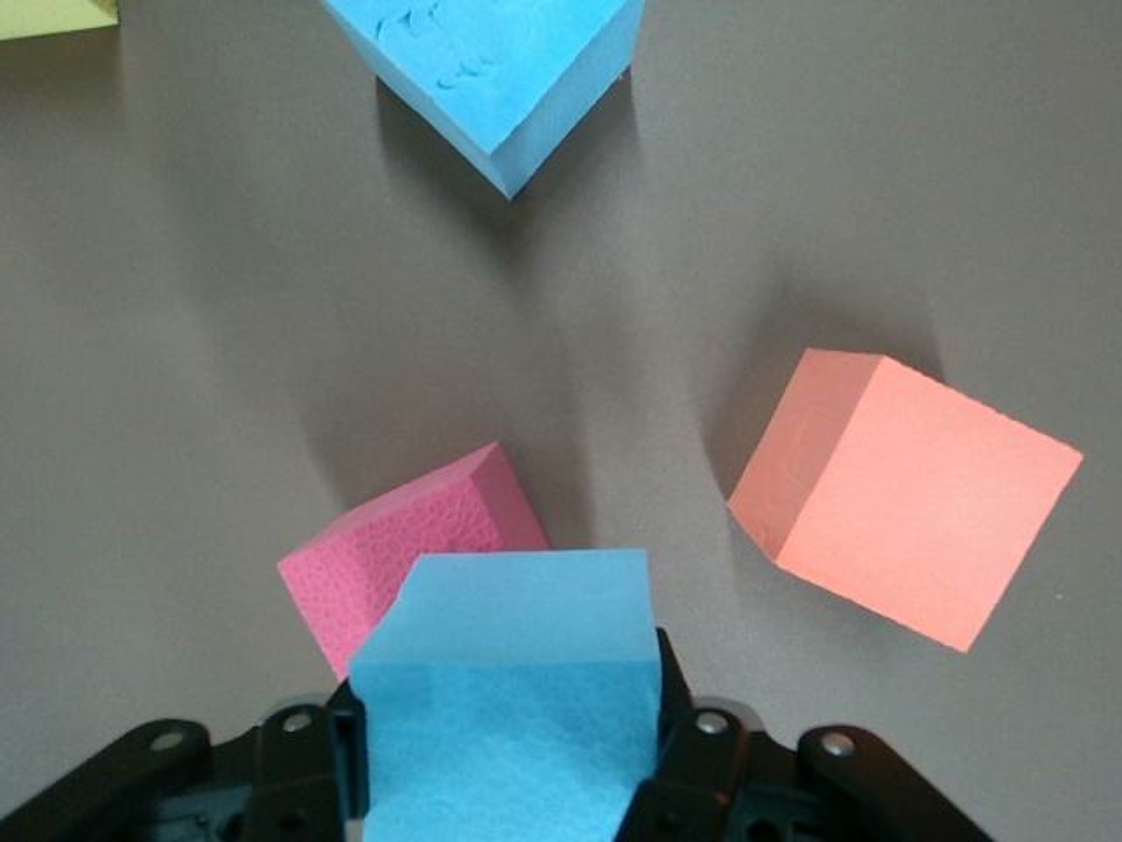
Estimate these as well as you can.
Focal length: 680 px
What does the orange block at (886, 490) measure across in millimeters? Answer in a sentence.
The physical width of the orange block at (886, 490) comes out to 80 millimetres.
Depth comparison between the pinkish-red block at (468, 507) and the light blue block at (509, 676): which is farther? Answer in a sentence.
Depth comparison of the pinkish-red block at (468, 507) and the light blue block at (509, 676): the farther is the pinkish-red block.
